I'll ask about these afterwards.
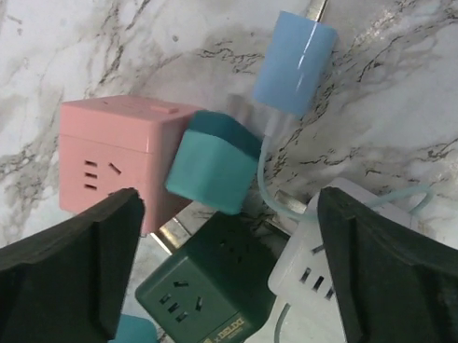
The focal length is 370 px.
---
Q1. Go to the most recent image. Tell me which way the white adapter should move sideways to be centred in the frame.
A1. left

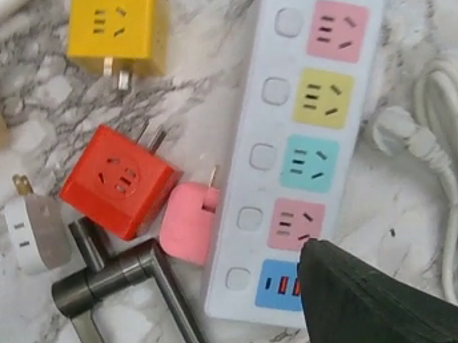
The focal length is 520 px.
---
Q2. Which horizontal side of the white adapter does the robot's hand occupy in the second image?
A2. right

